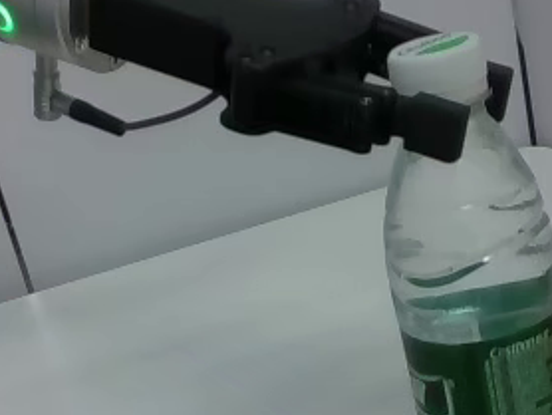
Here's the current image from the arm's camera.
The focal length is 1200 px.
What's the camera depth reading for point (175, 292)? about 30.4 inches
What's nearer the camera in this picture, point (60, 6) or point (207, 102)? point (60, 6)
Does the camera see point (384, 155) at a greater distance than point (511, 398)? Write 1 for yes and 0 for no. 1
